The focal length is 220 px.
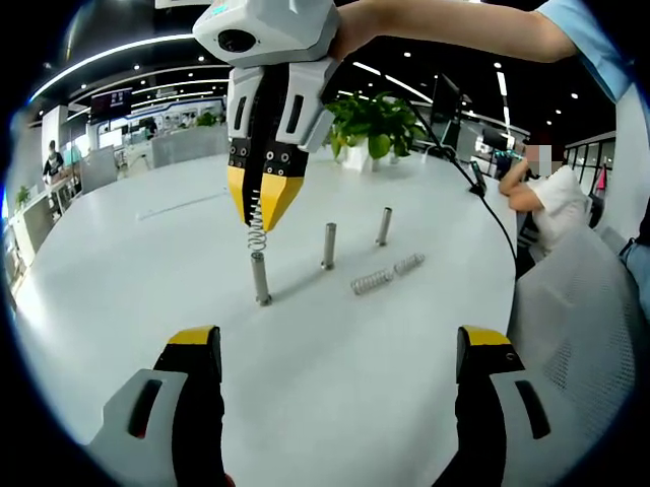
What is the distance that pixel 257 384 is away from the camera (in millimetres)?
128

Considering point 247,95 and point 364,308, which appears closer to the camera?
point 247,95

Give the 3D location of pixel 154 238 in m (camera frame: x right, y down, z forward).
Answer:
(-0.299, 0.004, 0.266)

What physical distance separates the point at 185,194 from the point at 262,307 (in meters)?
0.42

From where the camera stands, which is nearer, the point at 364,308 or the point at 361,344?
the point at 361,344

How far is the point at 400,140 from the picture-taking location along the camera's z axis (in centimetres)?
67.2

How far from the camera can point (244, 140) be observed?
138mm

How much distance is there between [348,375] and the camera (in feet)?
0.47

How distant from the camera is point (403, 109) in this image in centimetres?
60.1

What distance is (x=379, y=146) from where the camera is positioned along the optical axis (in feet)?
2.05

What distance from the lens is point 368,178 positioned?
0.67 metres

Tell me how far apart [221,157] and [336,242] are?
0.83m

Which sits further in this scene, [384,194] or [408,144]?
[408,144]

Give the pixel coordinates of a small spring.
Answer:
[258,229]

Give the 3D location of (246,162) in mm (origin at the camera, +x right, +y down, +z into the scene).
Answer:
(-64, -54, 141)

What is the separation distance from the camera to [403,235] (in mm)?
351

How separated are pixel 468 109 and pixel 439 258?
647.6 cm

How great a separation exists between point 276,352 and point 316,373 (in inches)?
1.49
